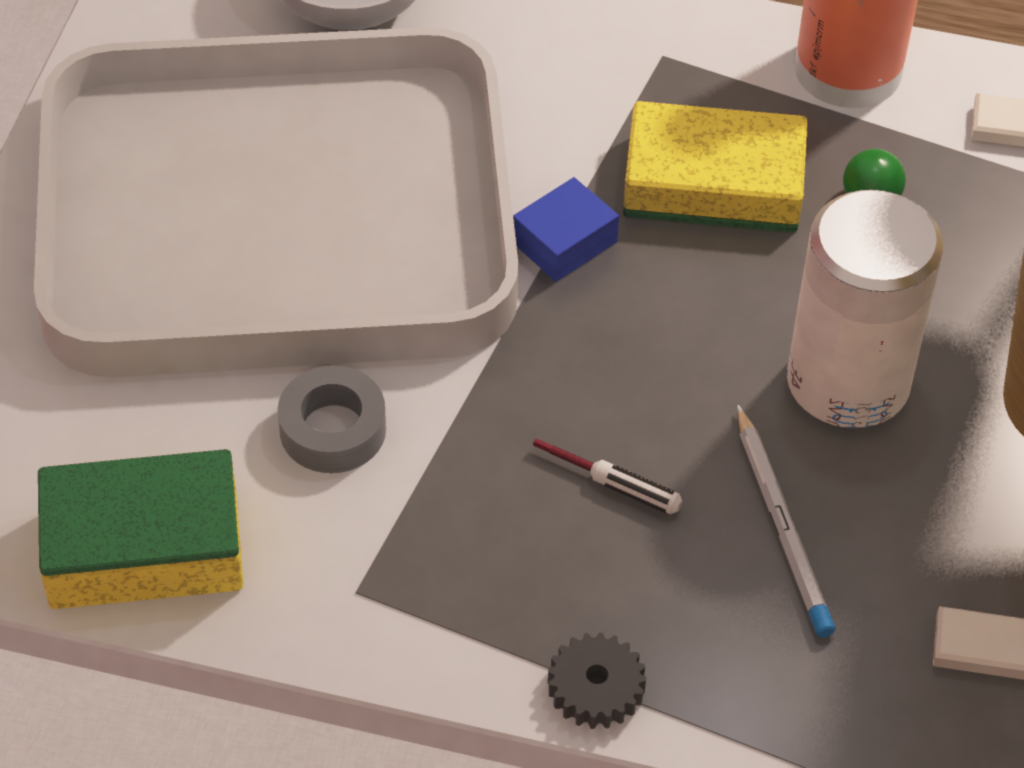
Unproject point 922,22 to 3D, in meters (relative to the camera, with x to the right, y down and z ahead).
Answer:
(0.301, -0.265, 1.806)

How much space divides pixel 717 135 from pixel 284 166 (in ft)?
0.809

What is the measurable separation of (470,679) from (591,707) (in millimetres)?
64

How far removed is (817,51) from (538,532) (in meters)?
0.353

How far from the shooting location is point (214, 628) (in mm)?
1223

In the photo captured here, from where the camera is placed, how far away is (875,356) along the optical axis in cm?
124.8

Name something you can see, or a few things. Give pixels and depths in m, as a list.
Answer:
- sponge (715, 166): 1.372 m
- block (565, 229): 1.352 m

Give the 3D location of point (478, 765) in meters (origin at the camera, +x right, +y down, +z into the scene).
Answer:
(-0.028, 0.322, 2.079)

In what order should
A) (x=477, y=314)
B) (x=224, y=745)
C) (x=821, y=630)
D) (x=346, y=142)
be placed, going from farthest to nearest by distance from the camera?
(x=224, y=745)
(x=346, y=142)
(x=477, y=314)
(x=821, y=630)

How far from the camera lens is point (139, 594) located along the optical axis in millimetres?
1226

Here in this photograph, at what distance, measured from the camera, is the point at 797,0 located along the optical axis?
181.9 cm

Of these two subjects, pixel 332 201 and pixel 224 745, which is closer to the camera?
pixel 332 201

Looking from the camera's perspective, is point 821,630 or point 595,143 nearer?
point 821,630

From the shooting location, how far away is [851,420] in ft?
4.235

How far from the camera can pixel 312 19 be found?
1.447 metres

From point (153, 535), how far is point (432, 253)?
0.825 ft

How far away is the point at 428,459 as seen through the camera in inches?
50.68

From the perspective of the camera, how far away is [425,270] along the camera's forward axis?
4.460 feet
